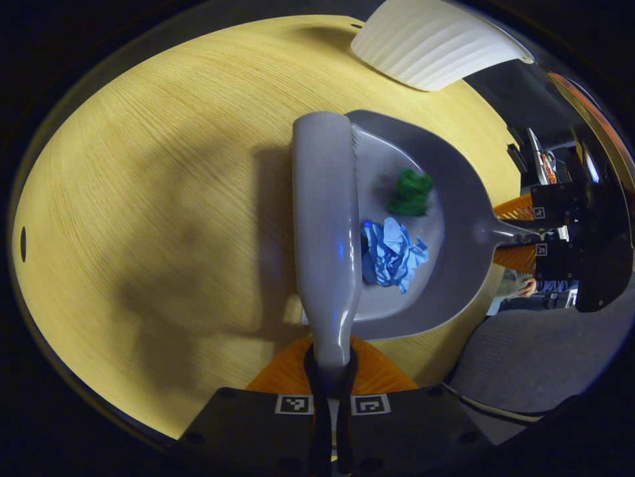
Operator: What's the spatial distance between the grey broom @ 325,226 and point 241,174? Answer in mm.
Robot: 99 mm
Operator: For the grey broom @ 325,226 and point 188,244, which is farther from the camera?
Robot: Point 188,244
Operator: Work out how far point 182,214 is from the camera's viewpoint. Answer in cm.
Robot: 14.7 cm
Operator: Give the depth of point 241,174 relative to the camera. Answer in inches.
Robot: 6.2 in
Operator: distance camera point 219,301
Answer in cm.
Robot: 15.7 cm
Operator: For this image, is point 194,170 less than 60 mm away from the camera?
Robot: No
